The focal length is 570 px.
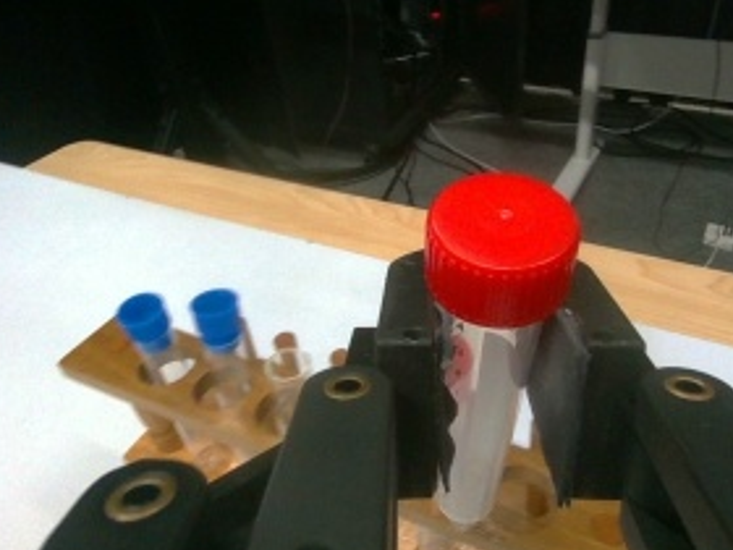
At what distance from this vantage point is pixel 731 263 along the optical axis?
1261mm

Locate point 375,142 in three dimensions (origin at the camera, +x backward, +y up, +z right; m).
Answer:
(-1.719, 0.399, 0.032)

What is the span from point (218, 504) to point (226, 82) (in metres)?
1.693

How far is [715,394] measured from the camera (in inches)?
2.53

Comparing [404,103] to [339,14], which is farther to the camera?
[404,103]

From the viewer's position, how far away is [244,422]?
0.699 ft

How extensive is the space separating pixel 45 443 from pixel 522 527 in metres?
0.273

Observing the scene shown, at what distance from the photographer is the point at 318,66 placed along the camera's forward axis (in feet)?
5.027

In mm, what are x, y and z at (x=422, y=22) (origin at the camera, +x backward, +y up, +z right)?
(-1938, 873, 198)

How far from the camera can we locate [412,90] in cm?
185.3

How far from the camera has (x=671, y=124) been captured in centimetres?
179.7

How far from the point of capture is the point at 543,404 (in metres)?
0.085

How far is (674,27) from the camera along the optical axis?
154.6 centimetres

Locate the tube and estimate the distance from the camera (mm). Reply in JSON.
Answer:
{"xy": [477, 433], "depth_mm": 95}

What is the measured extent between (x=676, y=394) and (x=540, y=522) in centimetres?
12.0

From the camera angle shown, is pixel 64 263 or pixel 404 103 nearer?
pixel 64 263

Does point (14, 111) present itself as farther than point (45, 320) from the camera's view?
Yes

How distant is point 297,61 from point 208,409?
146.5 cm
